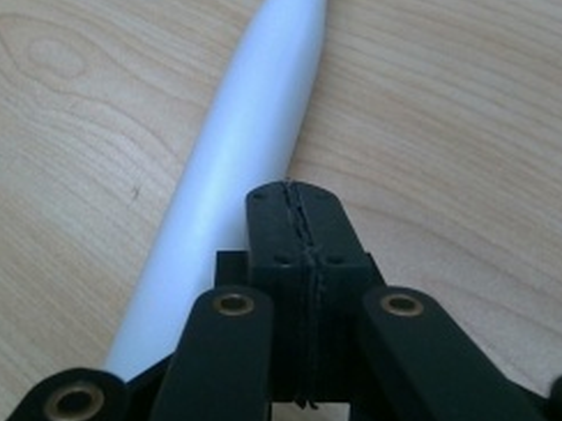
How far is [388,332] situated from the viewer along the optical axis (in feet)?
0.217

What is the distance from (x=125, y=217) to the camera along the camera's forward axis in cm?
13.8

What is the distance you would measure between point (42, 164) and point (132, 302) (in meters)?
0.065

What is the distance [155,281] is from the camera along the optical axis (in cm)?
9.8

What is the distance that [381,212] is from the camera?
136 mm

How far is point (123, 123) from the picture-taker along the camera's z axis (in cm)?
14.9

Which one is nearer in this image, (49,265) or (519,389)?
(519,389)

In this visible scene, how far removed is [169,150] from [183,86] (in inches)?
0.90

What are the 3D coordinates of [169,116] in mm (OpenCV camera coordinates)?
(-34, -29, 149)

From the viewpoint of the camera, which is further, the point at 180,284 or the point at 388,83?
the point at 388,83

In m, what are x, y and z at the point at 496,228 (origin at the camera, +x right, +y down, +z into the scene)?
(0.055, 0.005, 0.133)

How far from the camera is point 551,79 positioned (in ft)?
0.487

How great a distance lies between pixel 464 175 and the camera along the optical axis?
0.139 metres

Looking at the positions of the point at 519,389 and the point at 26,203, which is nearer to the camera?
the point at 519,389

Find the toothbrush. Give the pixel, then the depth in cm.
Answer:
[242,146], 12.7 cm

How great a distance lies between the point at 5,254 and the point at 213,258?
74 millimetres

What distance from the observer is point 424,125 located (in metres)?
0.145

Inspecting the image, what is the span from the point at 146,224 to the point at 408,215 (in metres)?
0.071
